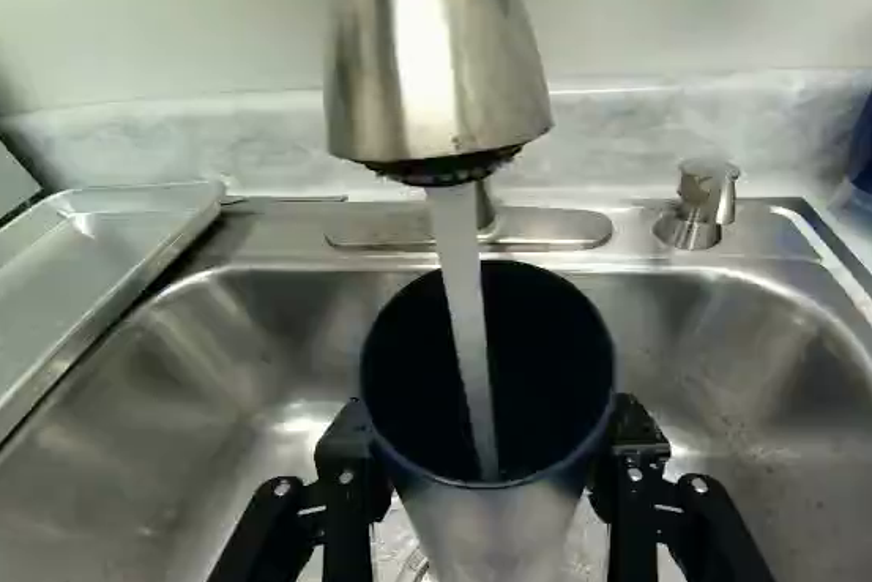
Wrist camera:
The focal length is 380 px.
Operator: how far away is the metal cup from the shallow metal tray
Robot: 45.9 centimeters.
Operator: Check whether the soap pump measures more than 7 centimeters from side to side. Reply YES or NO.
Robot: NO.
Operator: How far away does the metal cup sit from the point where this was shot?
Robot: 10.9 centimeters.
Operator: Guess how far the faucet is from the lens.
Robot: 7.3 centimeters.
